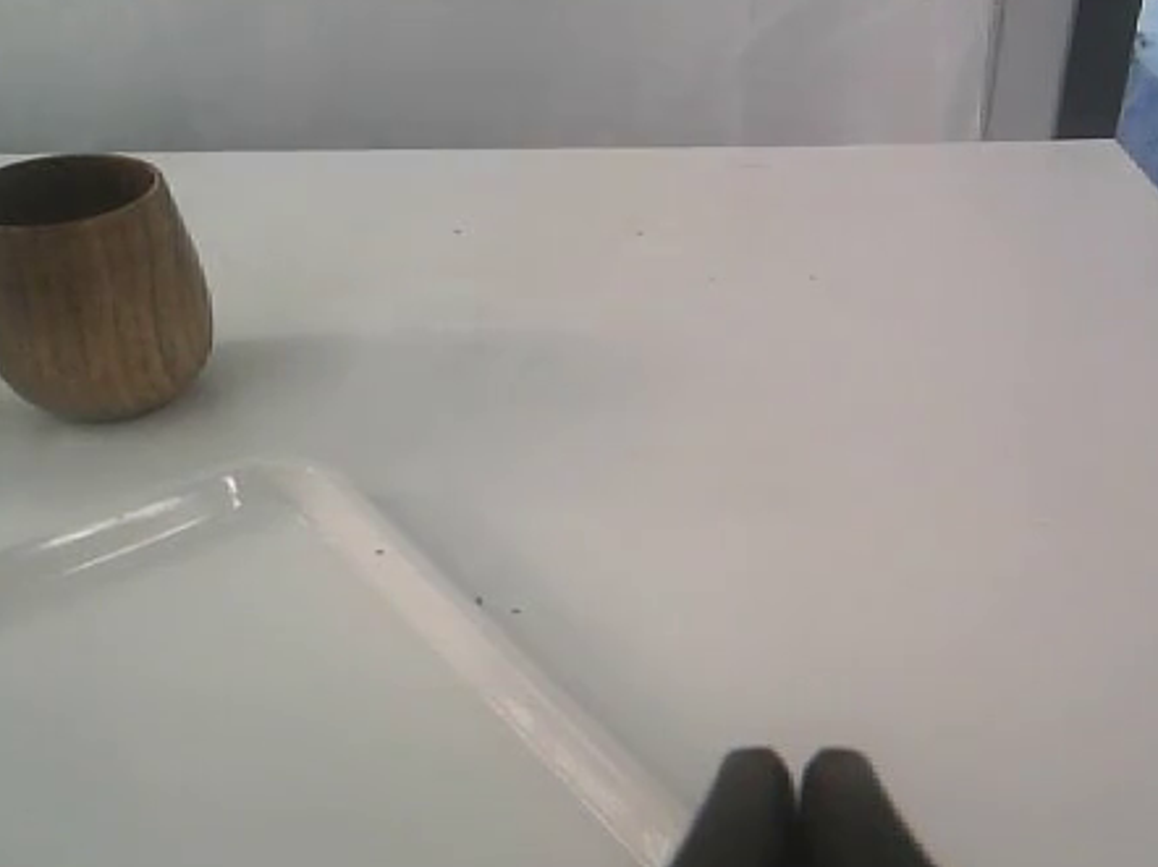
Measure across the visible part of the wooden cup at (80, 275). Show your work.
True span ≈ 10.0 cm
Edge pixels: (42, 159), (128, 418)
Span in the image = √((128 − 42)² + (418 − 159)²) = 273 px
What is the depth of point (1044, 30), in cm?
76.7
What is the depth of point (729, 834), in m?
0.098
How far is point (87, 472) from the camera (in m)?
0.431
